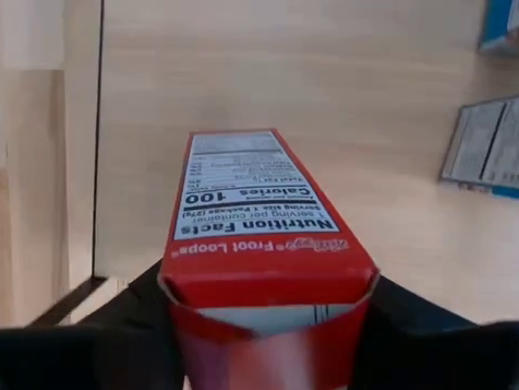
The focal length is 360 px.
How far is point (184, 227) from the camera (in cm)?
8.1
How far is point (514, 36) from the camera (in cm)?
15.9
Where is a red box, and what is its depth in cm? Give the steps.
Position in the image: (267, 279)
Edge pixels: (164, 261), (372, 261)
Span in the image = 372 - 164 = 208 px
Physical span ≈ 4.0 cm
Depth = focal length · physical span / span in the image = 360 · 4.0 / 208 = 6.9 cm
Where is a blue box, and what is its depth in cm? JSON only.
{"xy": [505, 156], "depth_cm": 14.2}
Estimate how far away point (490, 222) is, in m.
0.189
